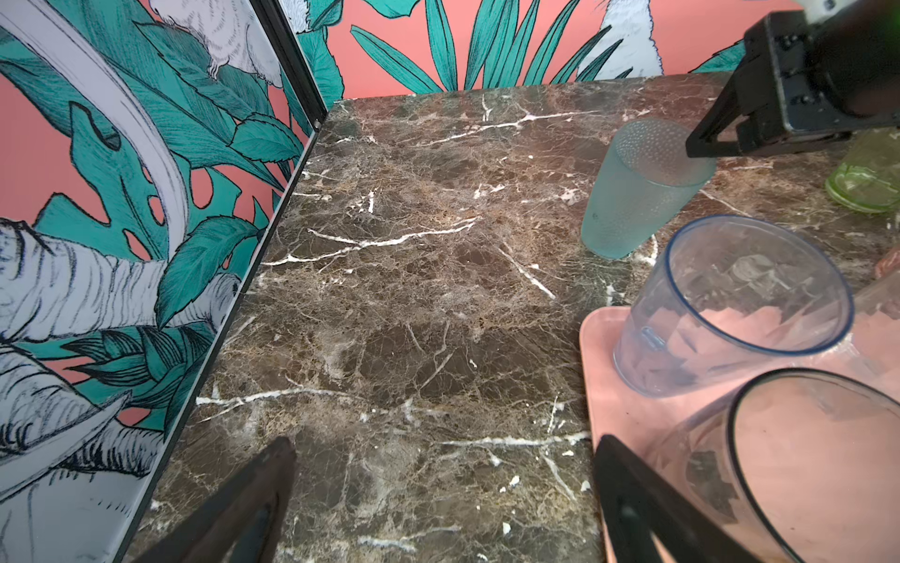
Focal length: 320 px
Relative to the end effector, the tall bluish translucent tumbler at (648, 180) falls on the right.
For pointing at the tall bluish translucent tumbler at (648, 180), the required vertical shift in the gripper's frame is up.
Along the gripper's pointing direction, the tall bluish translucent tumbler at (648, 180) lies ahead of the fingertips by 19.8 centimeters.
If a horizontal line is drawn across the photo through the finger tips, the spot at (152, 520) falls below it.
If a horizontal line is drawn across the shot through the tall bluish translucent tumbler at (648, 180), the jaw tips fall below it.
